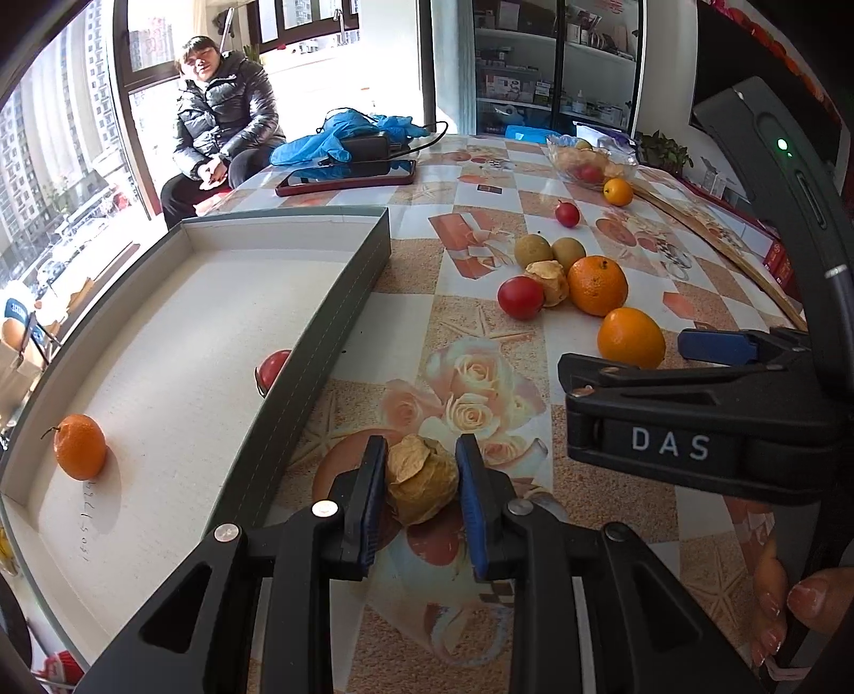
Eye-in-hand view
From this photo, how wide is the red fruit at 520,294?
24 mm
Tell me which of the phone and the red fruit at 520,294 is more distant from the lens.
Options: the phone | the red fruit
the phone
